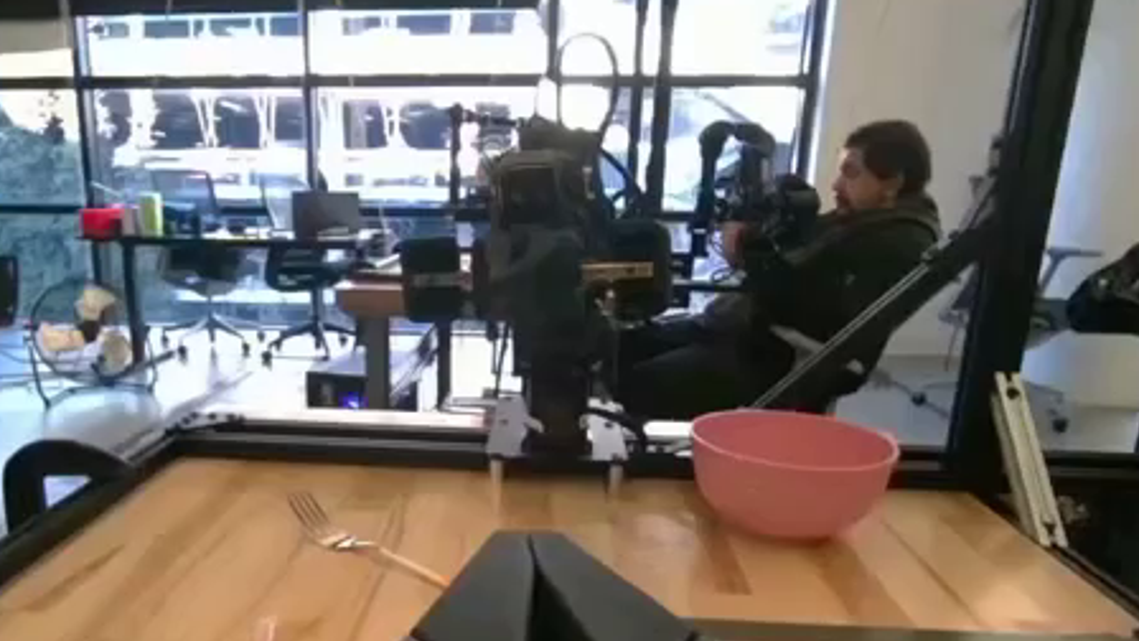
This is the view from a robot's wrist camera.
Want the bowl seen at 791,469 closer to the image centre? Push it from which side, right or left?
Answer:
right
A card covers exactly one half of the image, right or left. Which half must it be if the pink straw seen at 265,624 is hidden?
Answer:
left
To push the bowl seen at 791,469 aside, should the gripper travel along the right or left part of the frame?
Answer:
right
